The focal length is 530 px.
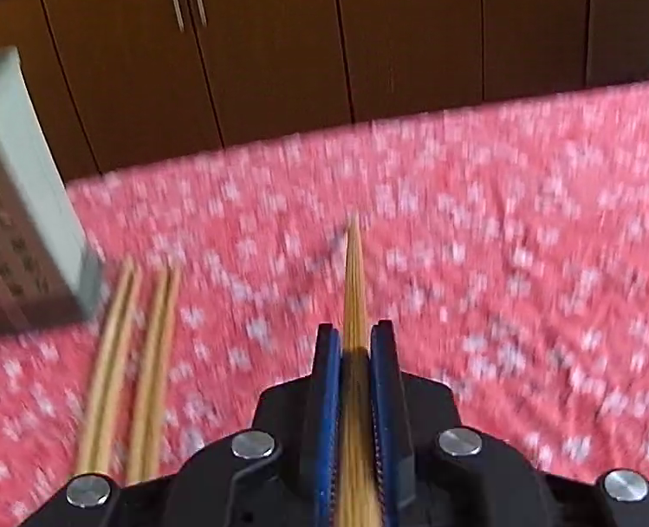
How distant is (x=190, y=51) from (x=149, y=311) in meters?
1.189

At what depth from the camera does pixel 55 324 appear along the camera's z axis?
28.3 centimetres

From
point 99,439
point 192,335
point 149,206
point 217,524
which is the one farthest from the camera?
point 149,206

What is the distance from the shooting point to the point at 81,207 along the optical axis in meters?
0.375

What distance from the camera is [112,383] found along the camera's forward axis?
0.247 m

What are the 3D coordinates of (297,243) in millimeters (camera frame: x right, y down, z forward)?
(-16, -11, 316)

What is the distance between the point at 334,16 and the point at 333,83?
0.649 feet

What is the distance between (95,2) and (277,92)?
56.1cm

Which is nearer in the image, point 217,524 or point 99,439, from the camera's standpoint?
point 217,524

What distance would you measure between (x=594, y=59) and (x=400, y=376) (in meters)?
1.801

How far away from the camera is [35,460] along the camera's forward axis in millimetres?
217

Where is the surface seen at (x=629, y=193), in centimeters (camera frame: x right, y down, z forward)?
(19.8, -4.2, 30.6)

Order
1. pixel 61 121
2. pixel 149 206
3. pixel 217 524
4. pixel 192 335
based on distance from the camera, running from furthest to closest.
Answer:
1. pixel 61 121
2. pixel 149 206
3. pixel 192 335
4. pixel 217 524

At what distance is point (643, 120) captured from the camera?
1.222ft

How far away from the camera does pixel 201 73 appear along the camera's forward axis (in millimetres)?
1341

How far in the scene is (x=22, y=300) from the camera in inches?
10.60

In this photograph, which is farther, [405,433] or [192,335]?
[192,335]

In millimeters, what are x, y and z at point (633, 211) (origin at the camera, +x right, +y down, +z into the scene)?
(193, -29, 294)

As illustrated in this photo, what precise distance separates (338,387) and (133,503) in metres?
0.045

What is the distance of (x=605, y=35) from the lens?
1461 millimetres

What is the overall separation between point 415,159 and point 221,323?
183 mm

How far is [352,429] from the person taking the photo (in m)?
0.099

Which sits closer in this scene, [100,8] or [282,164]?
[282,164]
